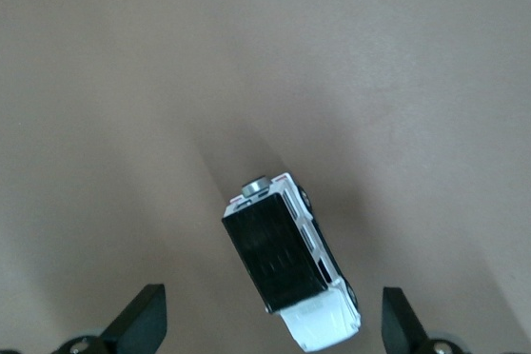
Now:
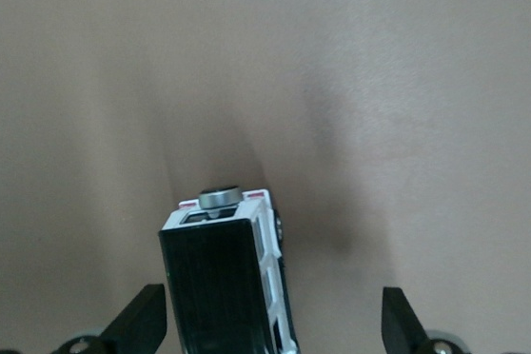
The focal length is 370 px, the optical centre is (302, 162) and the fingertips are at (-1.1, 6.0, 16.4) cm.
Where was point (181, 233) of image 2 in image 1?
[236, 216]
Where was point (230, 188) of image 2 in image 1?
[261, 178]
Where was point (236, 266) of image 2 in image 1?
[278, 224]
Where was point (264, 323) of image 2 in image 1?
[310, 261]
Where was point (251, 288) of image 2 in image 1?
[293, 239]
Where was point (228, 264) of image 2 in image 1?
[272, 223]
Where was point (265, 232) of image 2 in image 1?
[293, 201]
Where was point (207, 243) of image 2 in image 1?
[255, 217]
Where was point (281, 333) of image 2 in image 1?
[326, 268]
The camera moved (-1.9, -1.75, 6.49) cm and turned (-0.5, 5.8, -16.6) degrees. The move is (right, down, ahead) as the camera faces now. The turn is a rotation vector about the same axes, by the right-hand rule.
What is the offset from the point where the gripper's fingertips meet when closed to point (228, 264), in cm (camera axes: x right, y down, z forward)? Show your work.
Match in image 1: (272, 223)
Lens distortion: small
Corrected for the turn = (272, 223) rotated by (0.5, -5.8, 16.6) degrees = (218, 204)
Parallax in y = 204 - 264 = -60 px
Pixels from centre = 204 - 162 = 42 px
Depth = (focal length × move down - pixels from centre × move ahead) / parallax = (370 × (-1.75) - 42 × 6.49) / (-60) = (-647.5 - 272.58) / (-60) = -920.08 / (-60) = 15.3 cm
Right of the camera = (x - centre x) × depth / focal length = (228 - 302) × 15.3 / 370 = -3.1 cm
Down from the camera = (y - centre y) × depth / focal length = (264 - 162) × 15.3 / 370 = 4.2 cm
From the fingertips = (right, down, depth) - fingertips = (-3.1, 4.2, 15.3) - (-1.1, 6.0, 16.4) = (-2.0, -1.8, -1.1) cm
Between the fingers? no
